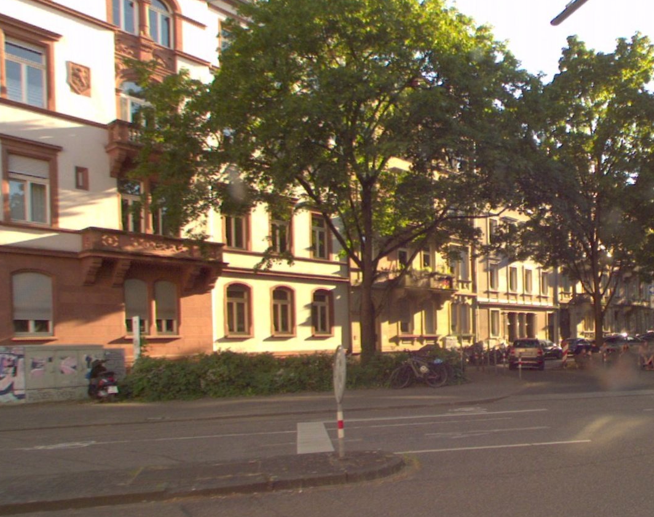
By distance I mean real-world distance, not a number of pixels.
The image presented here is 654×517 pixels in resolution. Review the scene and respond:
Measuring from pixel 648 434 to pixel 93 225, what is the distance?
21652mm

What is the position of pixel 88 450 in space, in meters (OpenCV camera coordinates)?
(-3.56, 2.98, 10.07)

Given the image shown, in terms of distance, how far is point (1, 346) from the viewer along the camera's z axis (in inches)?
727

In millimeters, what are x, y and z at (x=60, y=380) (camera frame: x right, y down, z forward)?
(-7354, 3606, 19155)

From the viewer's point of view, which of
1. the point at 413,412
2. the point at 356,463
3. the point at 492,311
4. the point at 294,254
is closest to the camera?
the point at 356,463

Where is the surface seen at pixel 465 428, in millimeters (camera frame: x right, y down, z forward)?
(2367, 2860, 9738)

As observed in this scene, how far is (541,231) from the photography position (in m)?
30.2

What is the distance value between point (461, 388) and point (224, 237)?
47.0 ft

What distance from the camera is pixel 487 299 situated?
41219mm

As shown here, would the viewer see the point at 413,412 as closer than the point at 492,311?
Yes

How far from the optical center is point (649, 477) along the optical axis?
5.58 metres

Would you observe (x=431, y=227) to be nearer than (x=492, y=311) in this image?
Yes

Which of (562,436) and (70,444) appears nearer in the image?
(562,436)

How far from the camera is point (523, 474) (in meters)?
6.07

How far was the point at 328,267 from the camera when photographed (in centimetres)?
3210

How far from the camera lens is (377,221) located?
27.5 metres

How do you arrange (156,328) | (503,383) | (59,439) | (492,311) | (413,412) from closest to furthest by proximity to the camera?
1. (59,439)
2. (413,412)
3. (503,383)
4. (156,328)
5. (492,311)

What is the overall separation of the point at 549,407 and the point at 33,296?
18363 mm

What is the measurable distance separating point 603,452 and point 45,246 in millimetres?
21391

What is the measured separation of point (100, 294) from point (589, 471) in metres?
21.6

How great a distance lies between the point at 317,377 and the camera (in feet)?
61.4

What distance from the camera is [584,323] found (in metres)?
51.7

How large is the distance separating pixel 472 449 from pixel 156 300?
20.5 metres
